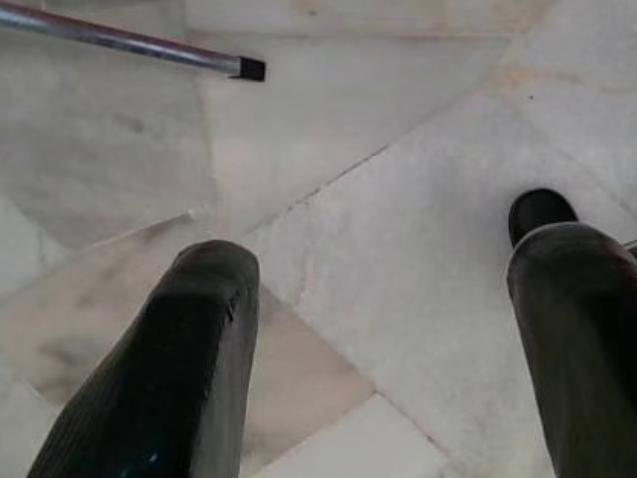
Operator: Point (55, 301) — depth? I need it in inches.
Robot: The depth is 30 inches.
Operator: Need depth of point (440, 243) from the camera. I need it in inches.
Robot: Roughly 26 inches.
Operator: Checking: how far is point (206, 90) from my camera right now? I need it in inches.
Robot: 27 inches.
Operator: What's the depth to point (327, 387)? I need it in inches.
Robot: 28 inches or so.
